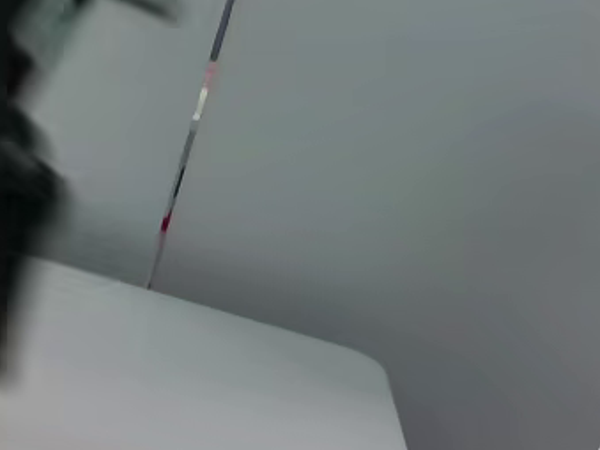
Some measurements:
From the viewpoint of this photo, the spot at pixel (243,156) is 33.4 inches away.
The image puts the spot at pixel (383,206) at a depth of 33.8 inches.
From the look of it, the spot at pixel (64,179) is 33.5 inches from the camera.
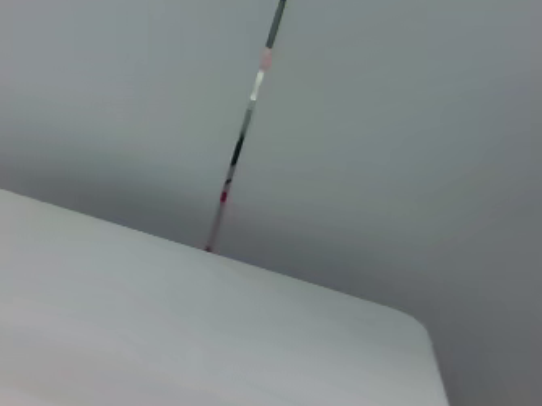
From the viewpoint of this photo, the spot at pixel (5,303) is 25.3 inches away.
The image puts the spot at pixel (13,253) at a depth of 28.2 inches.
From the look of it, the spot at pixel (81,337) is 24.9 inches from the camera.
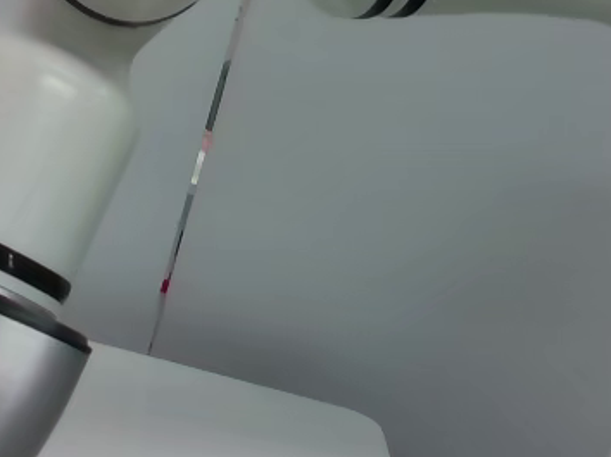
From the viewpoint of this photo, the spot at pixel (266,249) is 33.4 inches away.
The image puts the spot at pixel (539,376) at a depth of 34.4 inches.
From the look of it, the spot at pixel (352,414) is 32.0 inches from the camera.
